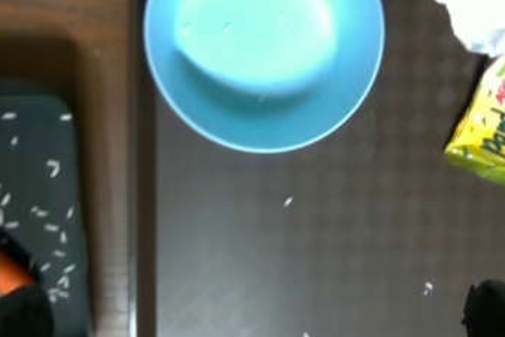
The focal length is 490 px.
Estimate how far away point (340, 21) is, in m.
0.27
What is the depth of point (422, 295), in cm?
32.0
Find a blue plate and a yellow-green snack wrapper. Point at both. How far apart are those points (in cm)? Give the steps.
Blue plate: pixel (265, 9), depth ≈ 27.9 cm
Yellow-green snack wrapper: pixel (493, 148), depth ≈ 30.7 cm
Difference in the image plane ≈ 16.6 cm
Depth difference = 30.7 − 27.9 = 2.8 cm
Total distance = √(difference in the image plane² + depth difference²) = √(16.6² + 2.8²) = 16.8 cm
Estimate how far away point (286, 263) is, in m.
0.30
